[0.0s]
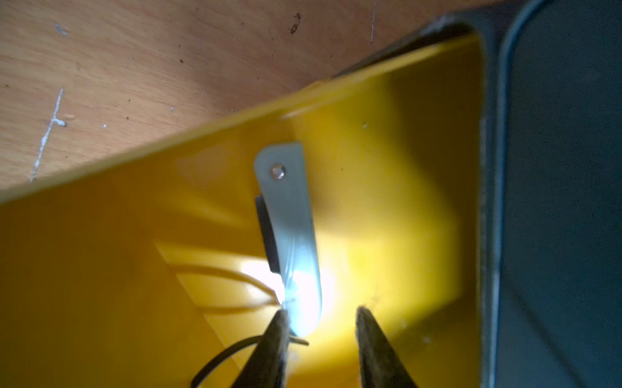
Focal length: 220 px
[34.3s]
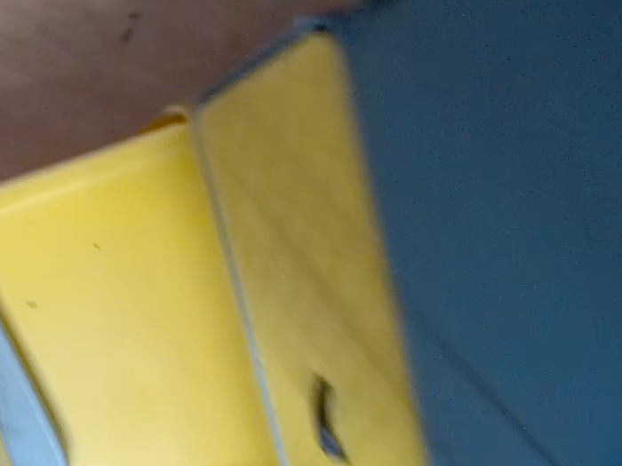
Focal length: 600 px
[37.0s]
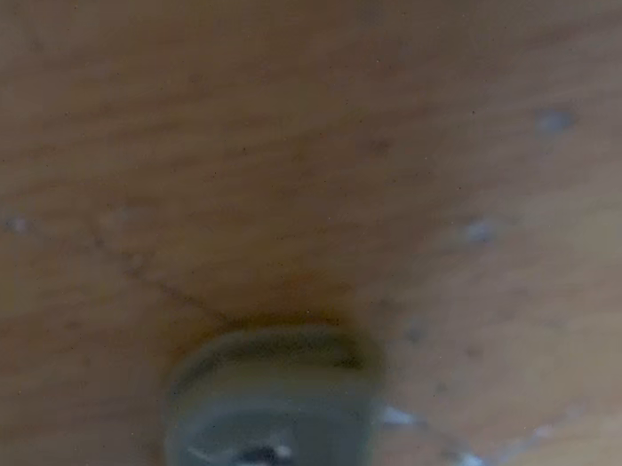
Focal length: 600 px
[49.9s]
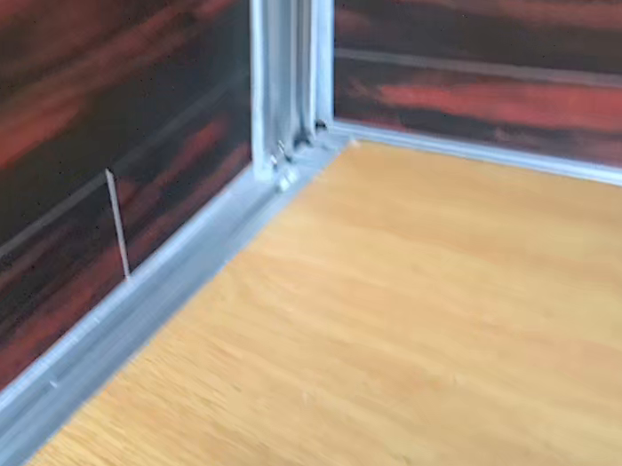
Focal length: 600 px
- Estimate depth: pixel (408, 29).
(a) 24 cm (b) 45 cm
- (b)
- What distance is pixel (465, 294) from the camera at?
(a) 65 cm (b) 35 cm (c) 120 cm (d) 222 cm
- (b)
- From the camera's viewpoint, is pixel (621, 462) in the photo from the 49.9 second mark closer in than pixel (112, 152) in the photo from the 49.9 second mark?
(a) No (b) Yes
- (b)
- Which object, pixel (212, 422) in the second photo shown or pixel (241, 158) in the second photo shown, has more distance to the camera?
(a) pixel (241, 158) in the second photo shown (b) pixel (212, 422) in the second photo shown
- (b)
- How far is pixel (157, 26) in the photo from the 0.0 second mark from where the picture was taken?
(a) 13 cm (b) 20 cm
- (a)
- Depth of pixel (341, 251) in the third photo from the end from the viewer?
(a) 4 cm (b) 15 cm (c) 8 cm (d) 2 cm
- (b)
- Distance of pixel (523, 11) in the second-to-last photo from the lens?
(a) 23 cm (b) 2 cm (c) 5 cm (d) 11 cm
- (c)
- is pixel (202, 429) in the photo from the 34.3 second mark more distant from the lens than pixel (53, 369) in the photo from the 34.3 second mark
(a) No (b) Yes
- (b)
